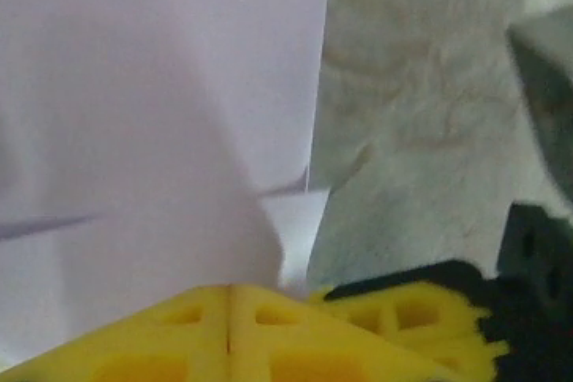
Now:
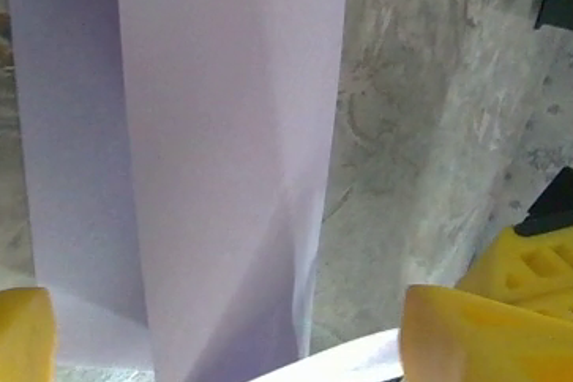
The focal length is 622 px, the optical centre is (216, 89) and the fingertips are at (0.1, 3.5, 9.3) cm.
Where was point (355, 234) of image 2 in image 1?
[410, 205]
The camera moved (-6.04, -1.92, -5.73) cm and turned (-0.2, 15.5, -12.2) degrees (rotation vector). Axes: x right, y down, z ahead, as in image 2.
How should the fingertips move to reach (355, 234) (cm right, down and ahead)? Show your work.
In image 1: (410, 205)
Lens distortion: small
Corrected for the turn = (410, 205) rotated by (0.2, -15.5, 12.2) degrees = (210, 218)
Disparity in x = 210 - 355 = -145 px
Pixels from centre = 210 - 216 = -6 px
Depth = (focal length * move right - pixels from centre * move ahead) / disparity = (622 * (-6.04) - (-6) * (-5.73)) / (-145) = (-3756.88 - 34.38) / (-145) = -3791.26 / (-145) = 26.1 cm
Right of the camera = (x - centre x) * depth / focal length = (355 - 216) * 26.1 / 622 = 5.8 cm
Down from the camera = (y - centre y) * depth / focal length = (234 - 89) * 26.1 / 622 = 6.1 cm
Offset = (right, down, depth) - fingertips = (5.8, 6.1, 26.1) - (0.1, 3.5, 9.3) = (5.7, 2.6, 16.8) cm
If I closed now, would that point be between the fingertips? no
